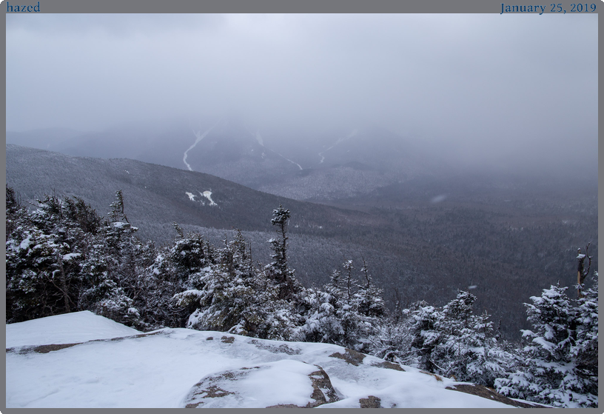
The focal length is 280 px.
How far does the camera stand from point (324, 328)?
58.0ft

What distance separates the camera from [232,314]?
1420cm

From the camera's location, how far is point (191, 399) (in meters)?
5.64

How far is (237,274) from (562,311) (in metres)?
15.6

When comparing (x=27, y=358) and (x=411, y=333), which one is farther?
(x=411, y=333)

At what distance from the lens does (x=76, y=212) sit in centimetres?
2495

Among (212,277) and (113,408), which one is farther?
(212,277)

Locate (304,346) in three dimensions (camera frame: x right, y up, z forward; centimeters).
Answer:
(10, -514, 1023)

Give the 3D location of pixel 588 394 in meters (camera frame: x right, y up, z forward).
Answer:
(11.00, -7.20, 10.71)

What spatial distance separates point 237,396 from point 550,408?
6692 millimetres

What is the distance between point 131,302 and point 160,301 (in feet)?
16.6

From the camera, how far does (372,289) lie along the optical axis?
2352 centimetres

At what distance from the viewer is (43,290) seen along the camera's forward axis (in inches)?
523

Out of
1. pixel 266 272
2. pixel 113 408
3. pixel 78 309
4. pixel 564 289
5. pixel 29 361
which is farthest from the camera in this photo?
pixel 266 272

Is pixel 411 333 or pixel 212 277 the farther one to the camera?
pixel 411 333

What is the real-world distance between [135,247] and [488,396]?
80.2 ft

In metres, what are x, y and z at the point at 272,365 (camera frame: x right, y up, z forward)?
(-0.79, -4.27, 7.52)

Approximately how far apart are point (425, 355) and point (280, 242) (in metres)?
12.7

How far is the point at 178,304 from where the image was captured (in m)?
15.0

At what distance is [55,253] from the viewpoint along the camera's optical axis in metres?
13.5

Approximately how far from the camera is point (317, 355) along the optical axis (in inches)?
373

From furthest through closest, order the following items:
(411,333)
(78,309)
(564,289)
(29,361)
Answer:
(411,333) > (78,309) > (564,289) > (29,361)

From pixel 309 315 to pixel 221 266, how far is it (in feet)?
24.8
